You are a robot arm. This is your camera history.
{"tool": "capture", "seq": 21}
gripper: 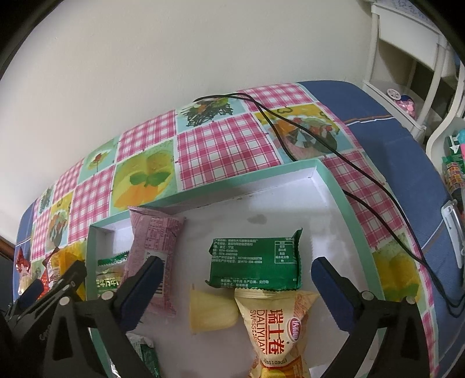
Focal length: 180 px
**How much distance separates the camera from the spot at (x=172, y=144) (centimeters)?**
24.5

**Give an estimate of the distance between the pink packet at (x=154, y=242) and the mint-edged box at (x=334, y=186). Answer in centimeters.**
17.5

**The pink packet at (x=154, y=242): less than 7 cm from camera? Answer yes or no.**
no

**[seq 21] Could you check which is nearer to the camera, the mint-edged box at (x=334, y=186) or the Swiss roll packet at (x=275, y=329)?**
Swiss roll packet

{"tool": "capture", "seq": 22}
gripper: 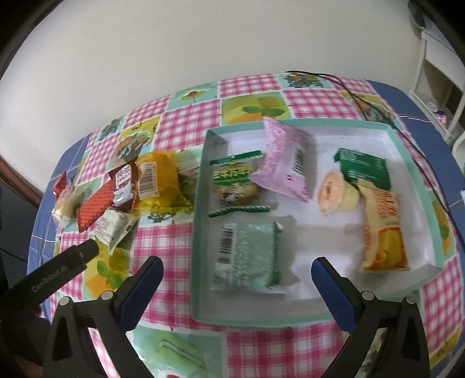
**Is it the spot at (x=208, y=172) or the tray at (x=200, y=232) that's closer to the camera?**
tray at (x=200, y=232)

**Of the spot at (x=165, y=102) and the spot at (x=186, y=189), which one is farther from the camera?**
spot at (x=165, y=102)

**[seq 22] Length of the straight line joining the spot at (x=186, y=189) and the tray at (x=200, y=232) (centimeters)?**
7.6

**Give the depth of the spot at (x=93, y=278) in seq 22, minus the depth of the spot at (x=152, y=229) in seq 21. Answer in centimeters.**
4.4

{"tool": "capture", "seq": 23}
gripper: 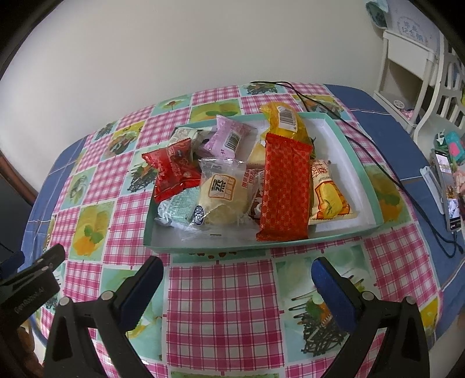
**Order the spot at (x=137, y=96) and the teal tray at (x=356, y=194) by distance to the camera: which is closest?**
teal tray at (x=356, y=194)

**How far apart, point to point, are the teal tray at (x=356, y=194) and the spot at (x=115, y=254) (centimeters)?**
36.0

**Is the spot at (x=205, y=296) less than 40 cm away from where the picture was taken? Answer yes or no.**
yes

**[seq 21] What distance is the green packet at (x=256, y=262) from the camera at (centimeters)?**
13.2

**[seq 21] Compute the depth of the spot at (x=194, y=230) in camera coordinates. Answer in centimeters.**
18.0

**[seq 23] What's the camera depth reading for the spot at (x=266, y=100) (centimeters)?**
35.6

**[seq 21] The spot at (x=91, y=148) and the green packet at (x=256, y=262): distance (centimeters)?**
41.8

